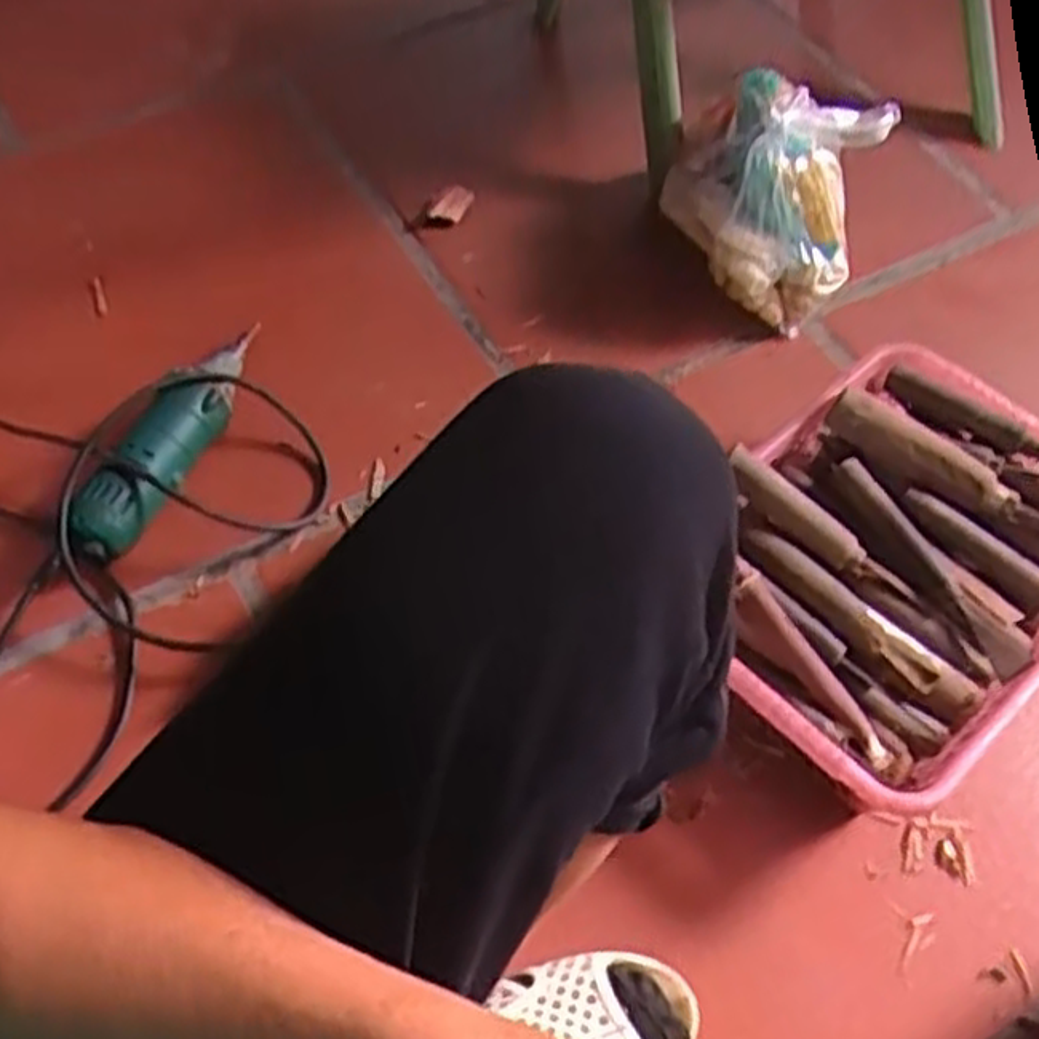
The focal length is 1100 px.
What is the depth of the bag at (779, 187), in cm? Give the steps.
Edges: (805, 86), (734, 302)
Actual span across the view ≈ 19.2 cm
Span in pixels = √((805 - 734)² + (302 - 86)²) = 227 px
Depth = focal length · actual span / span in pixels = 1100 · 19.2 / 227 = 93.0 cm
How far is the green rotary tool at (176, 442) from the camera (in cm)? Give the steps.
Edges: (258, 324), (80, 551)
Actual span across the view ≈ 20.5 cm
Span in pixels = √((258 - 80)² + (551 - 324)²) = 288 px
Depth = focal length · actual span / span in pixels = 1100 · 20.5 / 288 = 78.3 cm
